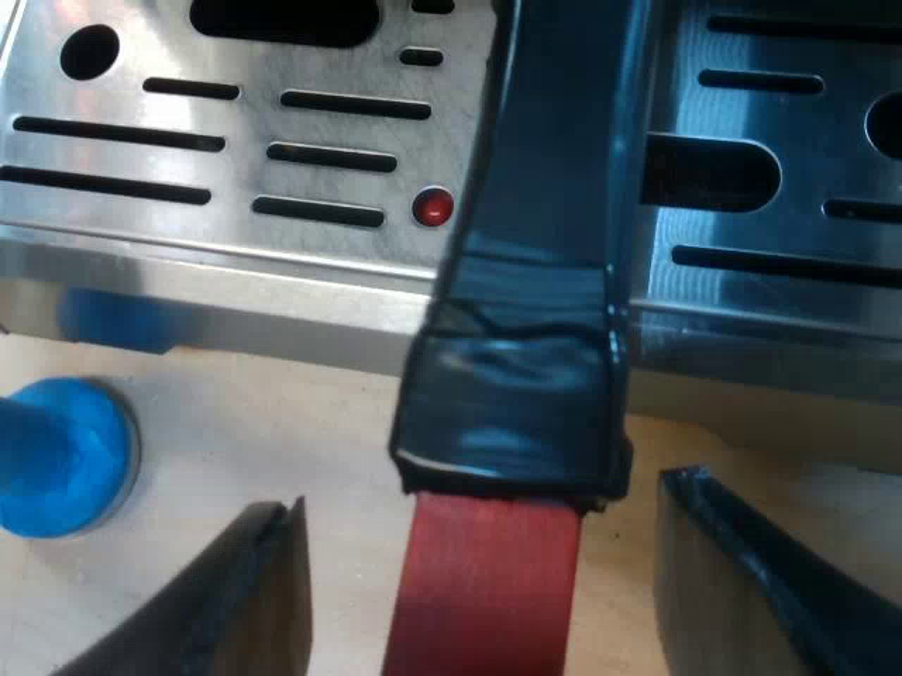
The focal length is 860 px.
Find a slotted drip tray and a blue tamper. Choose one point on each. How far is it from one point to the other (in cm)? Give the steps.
Slotted drip tray: pixel (212, 141), depth ≈ 23.8 cm
Blue tamper: pixel (57, 458), depth ≈ 25.6 cm
Offset across the image ≈ 10.3 cm
Depth offset = 25.6 - 23.8 = 1.8 cm
Straight-line distance = sqrt(offset across the image^2 + depth offset^2) = sqrt(10.3^2 + 1.8^2) = 10.5 cm
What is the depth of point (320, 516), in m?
0.26
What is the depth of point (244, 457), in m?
0.27
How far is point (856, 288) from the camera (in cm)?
19.8
